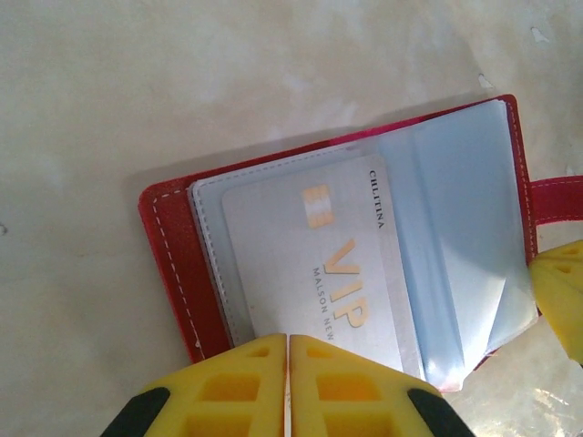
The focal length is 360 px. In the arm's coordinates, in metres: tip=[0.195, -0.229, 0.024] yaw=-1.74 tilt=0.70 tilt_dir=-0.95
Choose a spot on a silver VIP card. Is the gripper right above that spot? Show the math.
Silver VIP card: pixel (310, 265)
Where the gripper would land: (266, 339)
Error right in the image ≈ 0.008 m
Error up in the image ≈ 0.023 m
Image right, in the arm's axes = (cos(yaw), sin(yaw)) = (cos(-1.74), sin(-1.74)) = (-0.168, -0.986)
Image up, in the arm's axes = (-sin(yaw), cos(yaw)) = (0.986, -0.168)
Move = error right · image right + error up · image up = 0.008 · (-0.168, -0.986) + 0.023 · (0.986, -0.168) = (0.021, -0.012) m
New position = tip + move = (0.195, -0.229) + (0.021, -0.012) = (0.216, -0.241) m
Distance to move = √(0.021² + (-0.012)²) = 0.024 m
Lined up (within 0.02 m)? 0.024 ≥ 0.02, so no
